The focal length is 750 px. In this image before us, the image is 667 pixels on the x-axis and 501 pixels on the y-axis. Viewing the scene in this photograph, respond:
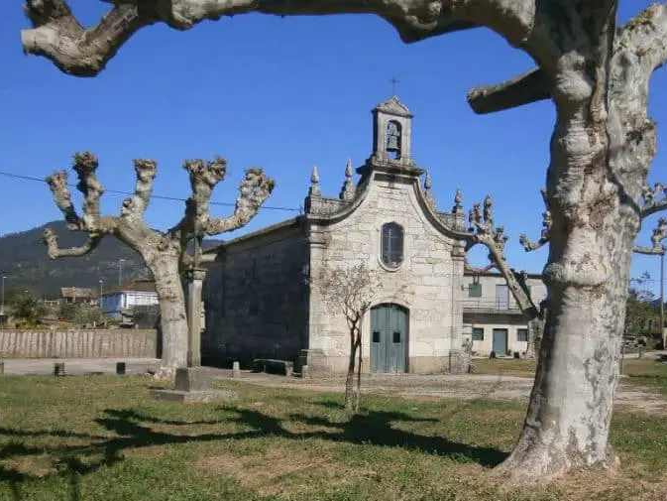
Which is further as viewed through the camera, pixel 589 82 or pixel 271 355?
pixel 271 355

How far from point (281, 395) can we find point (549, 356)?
9.86m

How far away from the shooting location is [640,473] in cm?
682

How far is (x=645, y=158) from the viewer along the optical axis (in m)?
6.87

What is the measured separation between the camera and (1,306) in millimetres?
77125

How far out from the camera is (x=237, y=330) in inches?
1176

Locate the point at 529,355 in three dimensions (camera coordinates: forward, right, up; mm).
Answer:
(35057, 9264, -4960)

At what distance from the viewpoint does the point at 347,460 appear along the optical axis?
24.9 feet

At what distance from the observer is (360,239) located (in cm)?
2491

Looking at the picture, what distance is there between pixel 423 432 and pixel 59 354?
31102 millimetres

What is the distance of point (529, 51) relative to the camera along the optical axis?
6517 mm

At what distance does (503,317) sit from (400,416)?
117ft

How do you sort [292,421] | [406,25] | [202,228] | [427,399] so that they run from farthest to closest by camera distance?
[202,228], [427,399], [292,421], [406,25]

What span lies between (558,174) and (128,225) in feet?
46.6

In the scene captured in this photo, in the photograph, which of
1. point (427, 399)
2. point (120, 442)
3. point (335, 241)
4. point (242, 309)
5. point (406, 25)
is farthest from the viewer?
point (242, 309)

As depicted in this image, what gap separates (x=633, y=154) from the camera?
6.81 m

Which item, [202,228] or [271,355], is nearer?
[202,228]

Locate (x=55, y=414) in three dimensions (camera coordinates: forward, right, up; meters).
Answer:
(11.89, -4.40, -2.59)

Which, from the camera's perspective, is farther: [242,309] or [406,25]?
[242,309]

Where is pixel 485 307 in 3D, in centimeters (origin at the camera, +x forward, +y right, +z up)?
(4964, 1013, -377)

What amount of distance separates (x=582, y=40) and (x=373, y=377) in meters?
17.9

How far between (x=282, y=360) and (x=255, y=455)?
1742cm

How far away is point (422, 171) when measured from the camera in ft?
84.4
